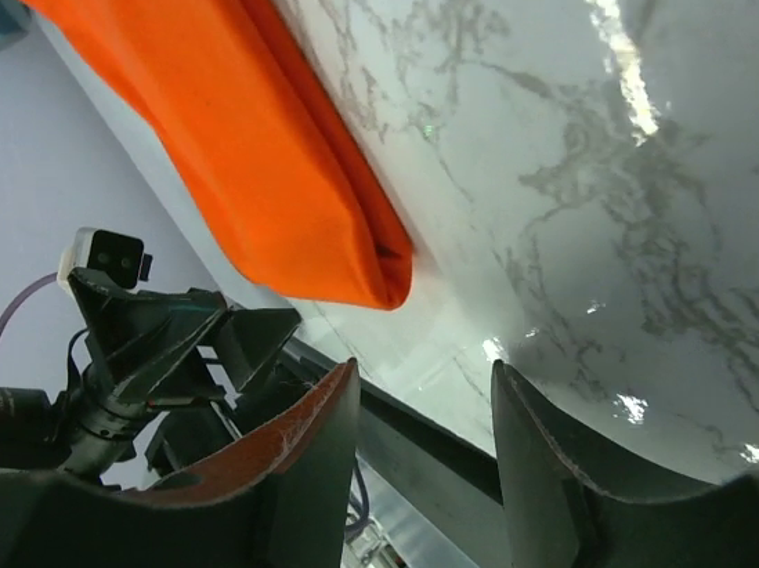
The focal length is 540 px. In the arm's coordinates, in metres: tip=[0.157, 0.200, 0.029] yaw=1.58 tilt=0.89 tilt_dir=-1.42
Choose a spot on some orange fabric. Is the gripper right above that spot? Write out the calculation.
Orange fabric: pixel (192, 42)
Spot straight below the gripper: (476, 334)
Offset right in the picture ≈ -0.110 m
Offset up in the picture ≈ 0.046 m
Picture right, in the arm's axes = (cos(yaw), sin(yaw)) = (cos(1.58), sin(1.58)) = (-0.009, 1.000)
Picture up, in the arm's axes = (-sin(yaw), cos(yaw)) = (-1.000, -0.009)
Move = offset right · picture right + offset up · picture up = -0.110 · (-0.009, 1.000) + 0.046 · (-1.000, -0.009) = (-0.045, -0.110) m
Target = tip + move = (0.157, 0.200) + (-0.045, -0.110) = (0.112, 0.090) m
Distance to move = √((-0.045)² + (-0.110)²) = 0.119 m
Lined up (within 0.02 m)? 0.119 ≥ 0.02, so no
